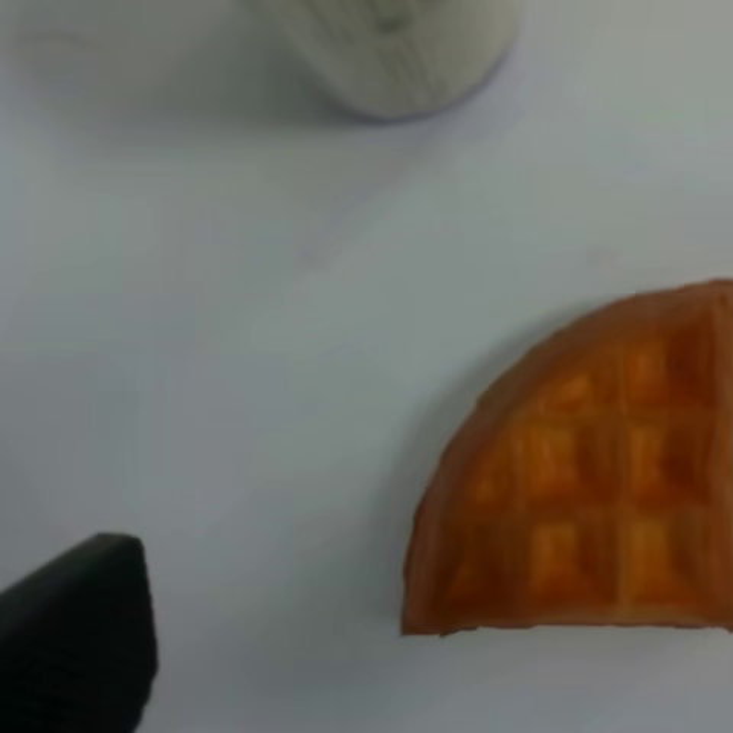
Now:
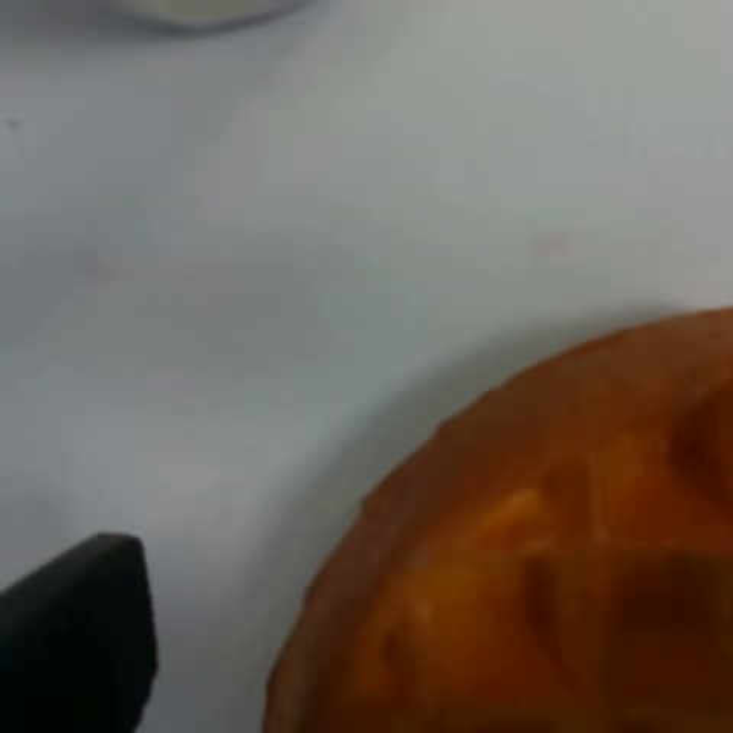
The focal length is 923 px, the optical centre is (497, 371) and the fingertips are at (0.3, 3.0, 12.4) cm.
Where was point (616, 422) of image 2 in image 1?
[633, 336]
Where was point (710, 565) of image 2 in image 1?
[688, 426]
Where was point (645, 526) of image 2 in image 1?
[649, 400]
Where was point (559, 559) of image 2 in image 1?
[598, 420]
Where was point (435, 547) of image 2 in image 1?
[528, 409]
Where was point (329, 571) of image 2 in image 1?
[455, 441]
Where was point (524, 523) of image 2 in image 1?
[579, 399]
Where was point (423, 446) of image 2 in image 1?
[517, 361]
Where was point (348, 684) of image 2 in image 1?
[474, 492]
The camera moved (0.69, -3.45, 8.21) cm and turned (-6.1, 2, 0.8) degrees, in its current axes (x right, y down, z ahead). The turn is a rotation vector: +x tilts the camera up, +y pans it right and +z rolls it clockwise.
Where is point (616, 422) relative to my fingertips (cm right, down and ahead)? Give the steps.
In image 1: (633, 336)
Lens distortion: small
Corrected for the turn = (633, 336) rotated by (6.1, -2, -0.8) degrees = (600, 236)
Parallax in y = 236 − 422 = -186 px
Pixels from centre = 236 − 371 = -135 px
Depth = (focal length × move down − pixels from centre × move ahead) ÷ parallax = (923 × (-3.45) − (-135) × 8.21) ÷ (-186) = (-3184.35 − (-1108.35)) ÷ (-186) = -2076 ÷ (-186) = 11.2 cm
Right of the camera = (x − centre x) × depth ÷ focal length = (616 − 497) × 11.2 ÷ 923 = 1.4 cm
Down from the camera = (y − centre y) × depth ÷ focal length = (422 − 371) × 11.2 ÷ 923 = 0.6 cm
From the fingertips = (right, down, depth) − fingertips = (1.4, 0.6, 11.2) − (0.3, 3.0, 12.4) = (1.1, -2.4, -1.2) cm
If I closed now, would that point be between the fingertips? no
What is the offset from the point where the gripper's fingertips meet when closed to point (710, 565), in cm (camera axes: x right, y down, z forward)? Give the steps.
In image 1: (688, 426)
Lens distortion: small
Corrected for the turn = (688, 426) rotated by (6.1, -2, -0.8) degrees = (655, 325)
Parallax in y = 325 − 565 = -240 px
Pixels from centre = 325 − 371 = -46 px
Depth = (focal length × move down − pixels from centre × move ahead) ÷ parallax = (923 × (-3.45) − (-46) × 8.21) ÷ (-240) = (-3184.35 − (-377.66)) ÷ (-240) = -2806.69 ÷ (-240) = 11.7 cm
Right of the camera = (x − centre x) × depth ÷ focal length = (710 − 497) × 11.7 ÷ 923 = 2.7 cm
Down from the camera = (y − centre y) × depth ÷ focal length = (565 − 371) × 11.7 ÷ 923 = 2.5 cm
From the fingertips = (right, down, depth) − fingertips = (2.7, 2.5, 11.7) − (0.3, 3.0, 12.4) = (2.4, -0.5, -0.7) cm
If I closed now, would that point be between the fingertips? maybe
